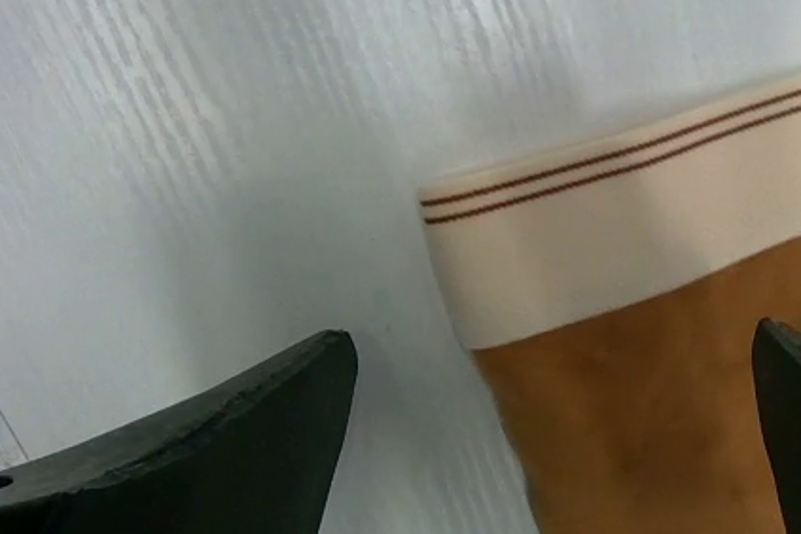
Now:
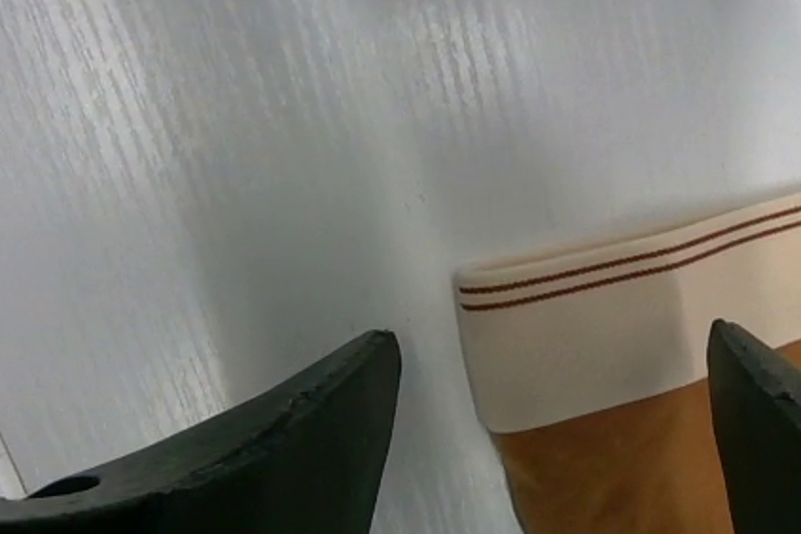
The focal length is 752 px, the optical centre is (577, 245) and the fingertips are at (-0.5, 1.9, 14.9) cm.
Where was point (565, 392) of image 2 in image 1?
[544, 302]
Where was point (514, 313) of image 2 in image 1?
[482, 221]
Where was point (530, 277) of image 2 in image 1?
[495, 183]
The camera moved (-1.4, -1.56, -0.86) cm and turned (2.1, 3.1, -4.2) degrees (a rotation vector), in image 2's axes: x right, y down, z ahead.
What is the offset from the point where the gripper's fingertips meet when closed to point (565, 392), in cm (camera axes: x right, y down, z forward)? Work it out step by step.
Match in image 1: (544, 302)
Lens distortion: small
Without the rotation = (544, 302) rotated by (-2.1, -3.1, 4.2) degrees = (498, 326)
Parallax in x = 498 - 565 = -67 px
Pixels from centre = 498 - 577 = -79 px
Depth = (focal length * move right - pixels from centre * move ahead) / parallax = (752 * (-1.4) - (-79) * (-0.86)) / (-67) = (-1052.8 - 67.94) / (-67) = -1120.74 / (-67) = 16.7 cm
Right of the camera = (x - centre x) * depth / focal length = (565 - 577) * 16.7 / 752 = -0.3 cm
Down from the camera = (y - centre y) * depth / focal length = (392 - 245) * 16.7 / 752 = 3.3 cm
From the fingertips = (right, down, depth) - fingertips = (-0.3, 3.3, 16.7) - (-0.5, 1.9, 14.9) = (0.2, 1.4, 1.8) cm
Would the fingertips close on that exact spot? no
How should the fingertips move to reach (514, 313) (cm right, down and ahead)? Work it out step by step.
Match in image 1: (482, 221)
Lens distortion: small
Without the rotation = (482, 221) rotated by (-2.1, -3.1, 4.2) degrees = (441, 240)
Parallax in x = 441 - 514 = -73 px
Pixels from centre = 441 - 577 = -136 px
Depth = (focal length * move right - pixels from centre * move ahead) / parallax = (752 * (-1.4) - (-136) * (-0.86)) / (-73) = (-1052.8 - 116.96) / (-73) = -1169.76 / (-73) = 16.0 cm
Right of the camera = (x - centre x) * depth / focal length = (514 - 577) * 16.0 / 752 = -1.3 cm
Down from the camera = (y - centre y) * depth / focal length = (313 - 245) * 16.0 / 752 = 1.4 cm
From the fingertips = (right, down, depth) - fingertips = (-1.3, 1.4, 16.0) - (-0.5, 1.9, 14.9) = (-0.8, -0.5, 1.1) cm
Would the fingertips close on that exact spot? maybe
